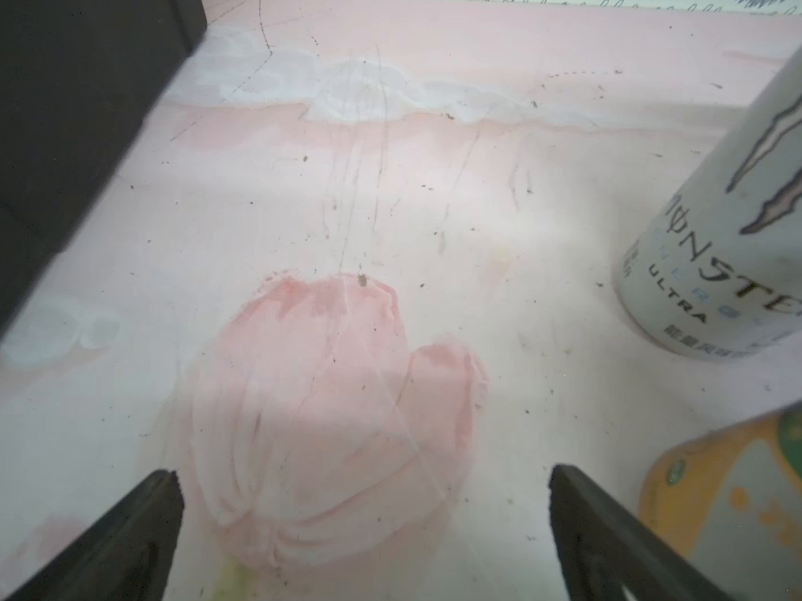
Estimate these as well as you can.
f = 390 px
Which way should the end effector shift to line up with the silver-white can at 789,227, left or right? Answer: right
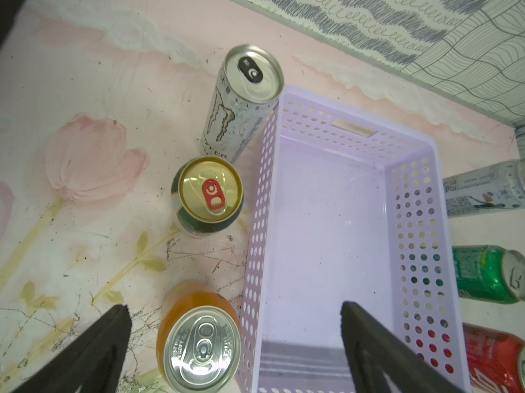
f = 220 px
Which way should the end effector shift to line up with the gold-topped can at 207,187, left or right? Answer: left
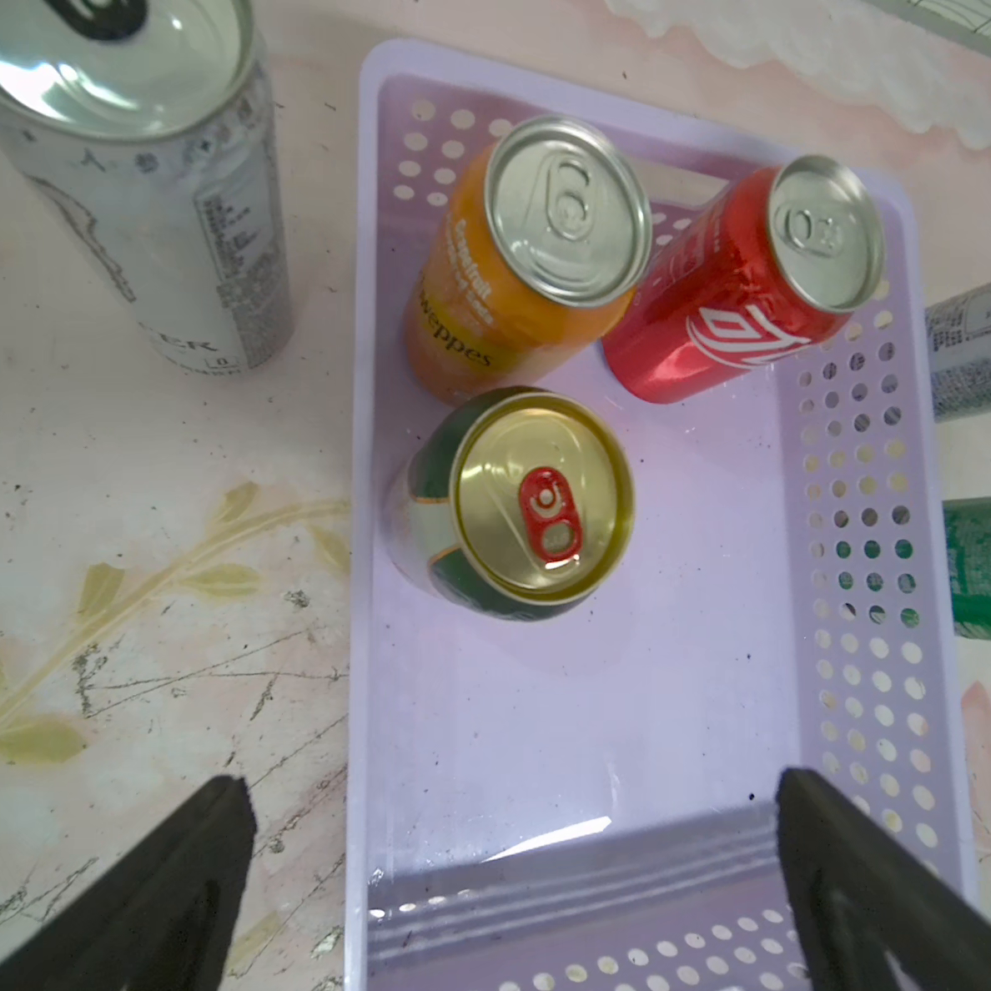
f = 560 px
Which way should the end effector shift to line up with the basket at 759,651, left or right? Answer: right
